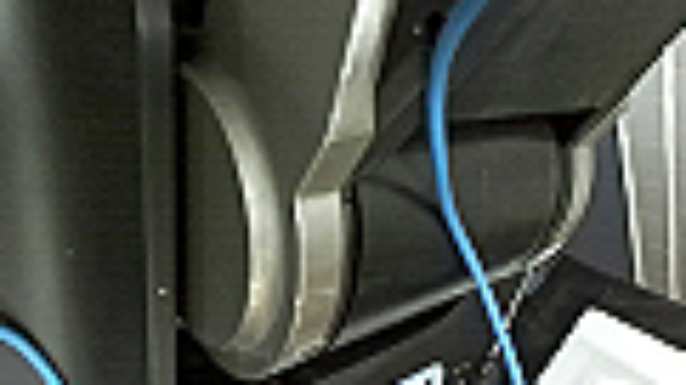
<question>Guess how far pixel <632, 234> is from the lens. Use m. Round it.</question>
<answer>1.57 m.</answer>
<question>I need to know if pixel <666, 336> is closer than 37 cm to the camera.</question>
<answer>No.</answer>
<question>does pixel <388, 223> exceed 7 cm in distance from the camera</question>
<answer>Yes.</answer>
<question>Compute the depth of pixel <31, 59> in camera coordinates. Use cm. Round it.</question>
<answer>17 cm.</answer>
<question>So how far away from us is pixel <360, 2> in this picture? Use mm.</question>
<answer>120 mm.</answer>
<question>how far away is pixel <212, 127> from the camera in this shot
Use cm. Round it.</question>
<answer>16 cm.</answer>
